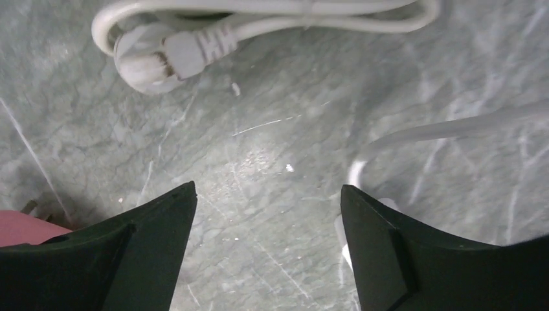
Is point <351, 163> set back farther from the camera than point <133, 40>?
yes
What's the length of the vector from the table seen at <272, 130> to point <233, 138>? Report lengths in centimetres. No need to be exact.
3cm
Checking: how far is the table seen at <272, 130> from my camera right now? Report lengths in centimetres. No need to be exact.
19cm
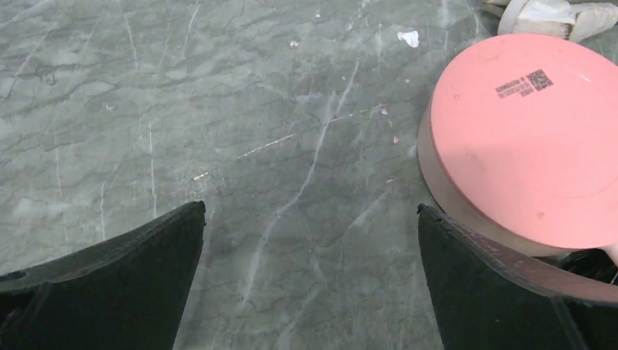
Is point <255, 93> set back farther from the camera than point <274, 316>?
yes
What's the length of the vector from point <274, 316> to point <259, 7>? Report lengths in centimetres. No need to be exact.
16cm
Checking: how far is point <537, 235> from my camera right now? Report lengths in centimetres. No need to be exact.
14cm
